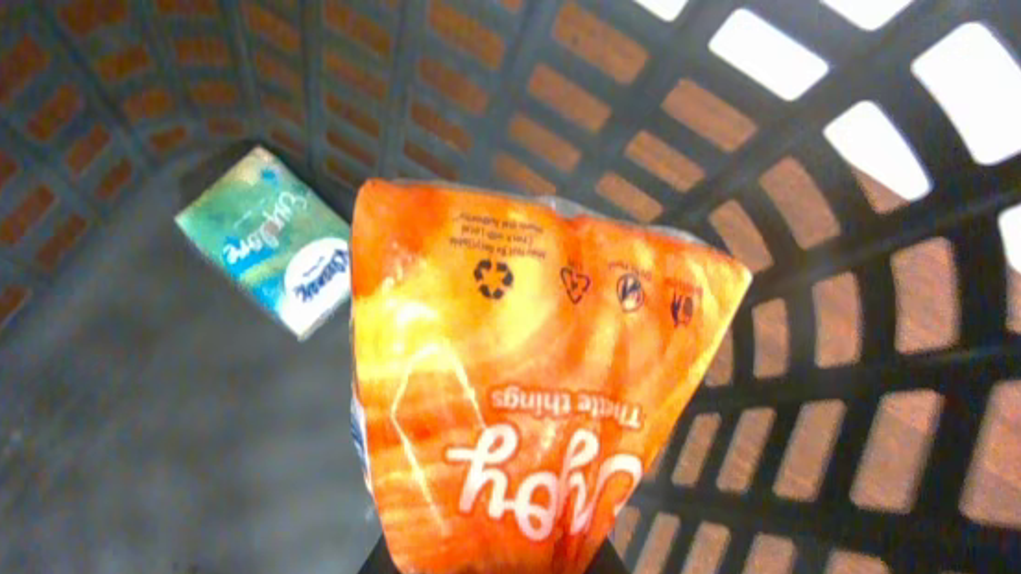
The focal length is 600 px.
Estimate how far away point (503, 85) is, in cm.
18.3
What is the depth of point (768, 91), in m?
0.141
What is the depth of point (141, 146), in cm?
24.9
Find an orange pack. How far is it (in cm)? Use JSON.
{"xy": [543, 320], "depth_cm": 7.0}
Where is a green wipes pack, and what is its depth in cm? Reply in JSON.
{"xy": [261, 224], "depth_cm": 25.5}
